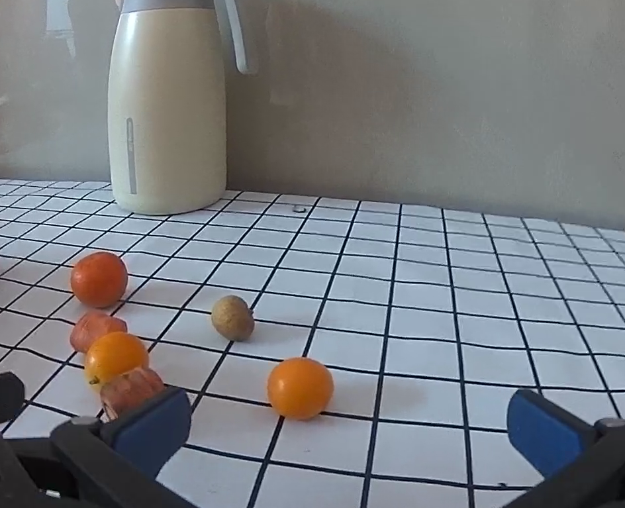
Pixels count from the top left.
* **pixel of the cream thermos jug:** (169, 91)
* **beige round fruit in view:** 1
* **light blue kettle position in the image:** can't see any light blue kettle
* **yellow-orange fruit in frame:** 1
